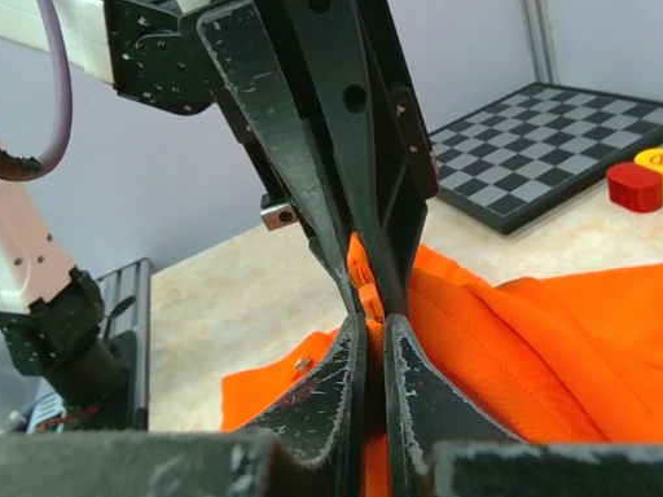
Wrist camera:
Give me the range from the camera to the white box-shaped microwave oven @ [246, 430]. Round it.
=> can't see any white box-shaped microwave oven
checking depth order, point [348, 205] or point [255, 404] nearer the camera?
=> point [348, 205]
What's the depth to the red block @ [633, 187]? Roughly is fine.
=> about 543 millimeters
Point [561, 181] to point [323, 225], how far? Roughly is fine.
=> about 511 millimeters
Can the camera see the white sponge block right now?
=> no
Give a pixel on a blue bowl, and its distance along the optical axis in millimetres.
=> not found
